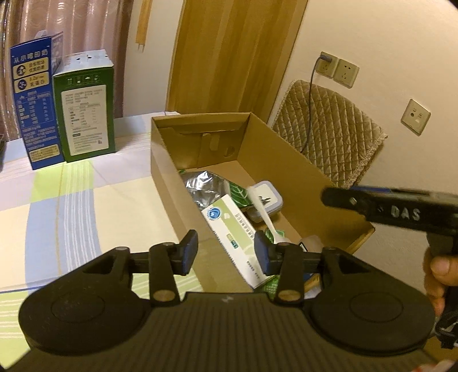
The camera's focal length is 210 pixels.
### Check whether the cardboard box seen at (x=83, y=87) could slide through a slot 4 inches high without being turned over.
no

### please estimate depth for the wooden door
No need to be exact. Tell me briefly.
The depth of the wooden door is 25 inches.

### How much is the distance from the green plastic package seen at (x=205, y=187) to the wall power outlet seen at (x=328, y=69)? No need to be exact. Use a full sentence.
The actual distance between the green plastic package seen at (x=205, y=187) and the wall power outlet seen at (x=328, y=69) is close to 27 inches.

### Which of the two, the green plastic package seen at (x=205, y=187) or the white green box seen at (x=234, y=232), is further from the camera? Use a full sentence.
As for the green plastic package seen at (x=205, y=187) and the white green box seen at (x=234, y=232), the farther away is the green plastic package.

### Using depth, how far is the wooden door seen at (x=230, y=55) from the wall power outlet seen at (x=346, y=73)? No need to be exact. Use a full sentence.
As the crow flies, the wooden door seen at (x=230, y=55) to the wall power outlet seen at (x=346, y=73) is 17 inches.

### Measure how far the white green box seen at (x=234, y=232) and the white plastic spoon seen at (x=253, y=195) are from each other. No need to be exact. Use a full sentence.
From the white green box seen at (x=234, y=232) to the white plastic spoon seen at (x=253, y=195) it is 5 inches.

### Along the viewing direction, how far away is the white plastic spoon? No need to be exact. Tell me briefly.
The depth of the white plastic spoon is 14 inches.

